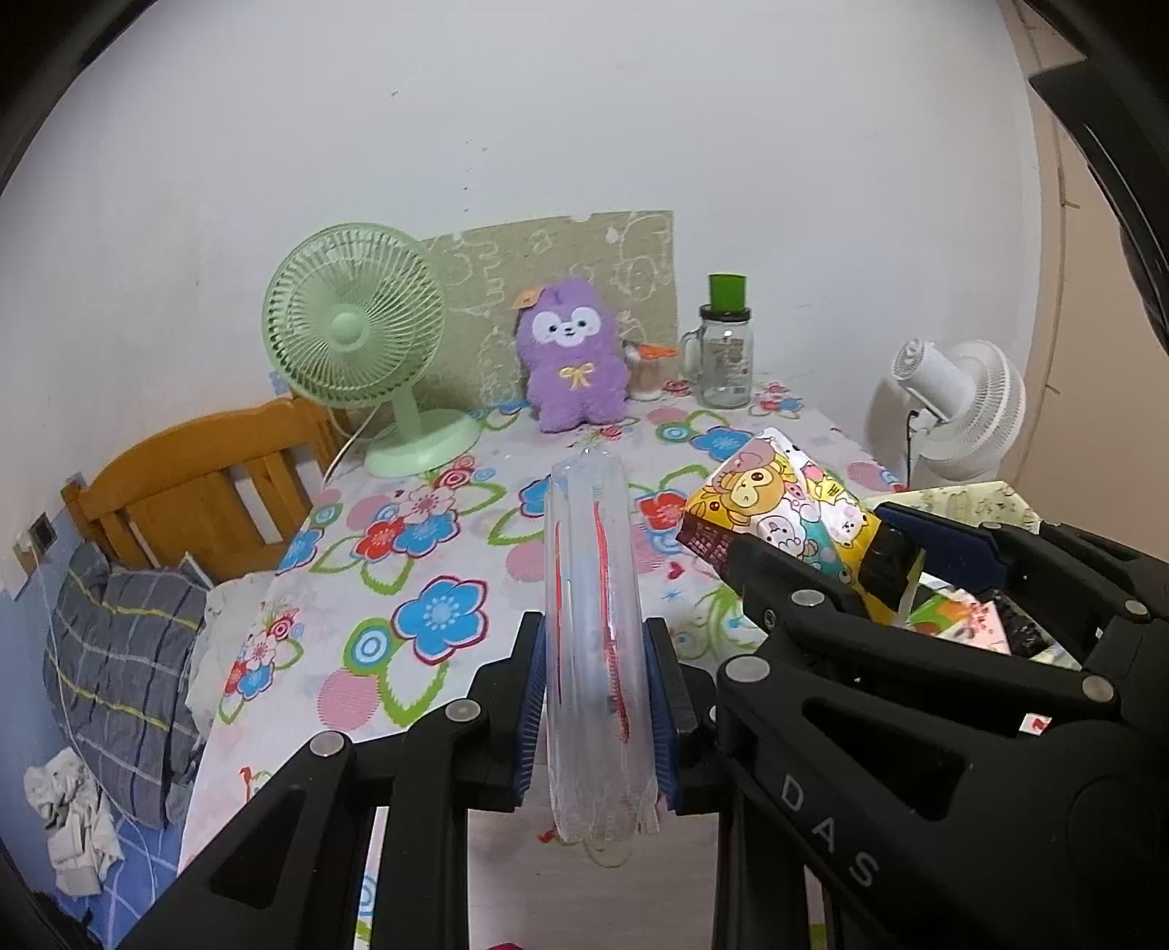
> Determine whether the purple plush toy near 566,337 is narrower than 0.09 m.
no
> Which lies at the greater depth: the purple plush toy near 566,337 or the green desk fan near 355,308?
The purple plush toy is further away.
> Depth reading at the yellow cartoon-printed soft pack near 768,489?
0.130 m, roughly.
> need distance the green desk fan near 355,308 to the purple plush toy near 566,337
Approximately 0.278 m.
